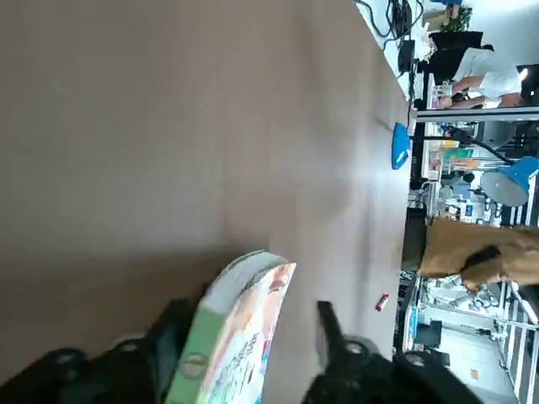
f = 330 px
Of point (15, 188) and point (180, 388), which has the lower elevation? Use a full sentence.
The one that's lower is point (15, 188).
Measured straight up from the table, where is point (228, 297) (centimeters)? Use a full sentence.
Relative to the table, the height of point (228, 297) is 5.1cm.
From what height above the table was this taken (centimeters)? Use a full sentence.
The lens's height over the table is 15.5cm.
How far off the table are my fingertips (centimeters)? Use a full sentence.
The fingertips are 7.8cm off the table.
